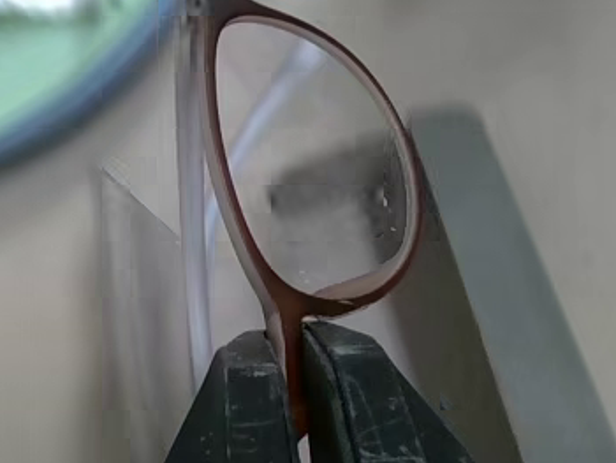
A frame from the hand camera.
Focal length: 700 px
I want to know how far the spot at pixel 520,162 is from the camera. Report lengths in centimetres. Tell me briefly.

Measured from the camera, the spot at pixel 520,162 is 19.1 centimetres away.

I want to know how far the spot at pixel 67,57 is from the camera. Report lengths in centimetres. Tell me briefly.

Measured from the camera, the spot at pixel 67,57 is 24.0 centimetres away.

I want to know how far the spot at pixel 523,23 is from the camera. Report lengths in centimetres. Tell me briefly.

Measured from the camera, the spot at pixel 523,23 is 20.9 centimetres away.

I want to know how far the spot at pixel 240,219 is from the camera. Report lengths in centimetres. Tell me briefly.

Measured from the camera, the spot at pixel 240,219 is 10.9 centimetres away.

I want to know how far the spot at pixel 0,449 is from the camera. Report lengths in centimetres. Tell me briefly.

Measured from the camera, the spot at pixel 0,449 is 18.5 centimetres away.

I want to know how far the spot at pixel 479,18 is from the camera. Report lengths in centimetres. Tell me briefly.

Measured from the camera, the spot at pixel 479,18 is 21.3 centimetres away.

